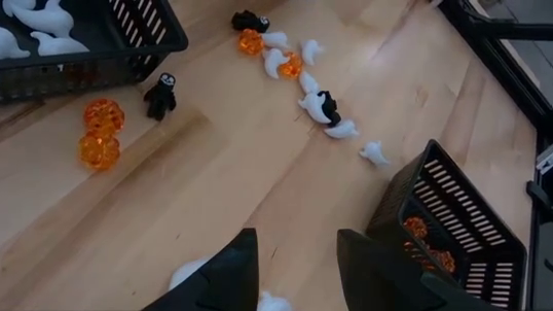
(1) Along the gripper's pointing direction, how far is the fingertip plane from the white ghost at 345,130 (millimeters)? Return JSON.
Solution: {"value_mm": 223}
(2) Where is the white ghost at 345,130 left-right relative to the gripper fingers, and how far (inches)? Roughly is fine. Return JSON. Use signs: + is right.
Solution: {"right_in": 2}
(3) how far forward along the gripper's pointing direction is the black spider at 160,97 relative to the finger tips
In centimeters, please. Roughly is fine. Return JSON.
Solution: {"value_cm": 14}
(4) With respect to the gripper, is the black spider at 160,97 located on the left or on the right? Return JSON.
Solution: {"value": "left"}
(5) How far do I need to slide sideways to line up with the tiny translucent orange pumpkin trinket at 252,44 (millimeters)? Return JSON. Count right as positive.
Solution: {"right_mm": -30}
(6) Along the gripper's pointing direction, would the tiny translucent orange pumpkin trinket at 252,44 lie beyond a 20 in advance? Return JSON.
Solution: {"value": false}
